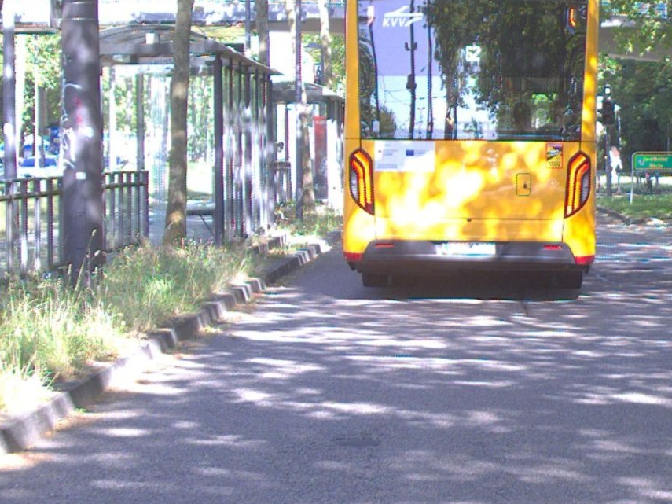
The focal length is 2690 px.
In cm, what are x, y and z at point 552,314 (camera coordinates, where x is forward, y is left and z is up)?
(2391, -192, -55)

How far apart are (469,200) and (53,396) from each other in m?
12.2

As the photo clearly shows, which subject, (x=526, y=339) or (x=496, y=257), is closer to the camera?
(x=526, y=339)

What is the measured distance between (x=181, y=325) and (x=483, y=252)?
268 inches

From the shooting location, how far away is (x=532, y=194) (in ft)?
85.6

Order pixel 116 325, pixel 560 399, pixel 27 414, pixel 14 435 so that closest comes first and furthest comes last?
pixel 14 435
pixel 27 414
pixel 560 399
pixel 116 325

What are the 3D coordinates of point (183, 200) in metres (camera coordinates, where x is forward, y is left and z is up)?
(32.33, 1.82, 0.61)

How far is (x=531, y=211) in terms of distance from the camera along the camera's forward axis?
26.1 m

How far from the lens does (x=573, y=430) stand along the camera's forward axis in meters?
14.2

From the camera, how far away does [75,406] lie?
14.7 meters

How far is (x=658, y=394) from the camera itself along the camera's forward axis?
1625 centimetres

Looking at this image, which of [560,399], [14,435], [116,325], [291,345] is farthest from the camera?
[291,345]

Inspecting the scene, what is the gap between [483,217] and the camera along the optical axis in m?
26.2

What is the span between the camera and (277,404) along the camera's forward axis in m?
15.6

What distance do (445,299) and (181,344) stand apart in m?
6.60

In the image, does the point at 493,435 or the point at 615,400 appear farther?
the point at 615,400

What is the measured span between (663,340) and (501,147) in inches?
234

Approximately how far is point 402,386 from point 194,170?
522 inches

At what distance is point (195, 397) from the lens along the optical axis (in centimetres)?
1611

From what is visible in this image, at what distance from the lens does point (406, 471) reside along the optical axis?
41.0ft

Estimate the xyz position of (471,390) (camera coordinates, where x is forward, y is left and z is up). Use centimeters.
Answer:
(1660, -83, -85)

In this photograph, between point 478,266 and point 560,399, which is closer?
point 560,399

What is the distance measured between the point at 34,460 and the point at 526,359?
653cm
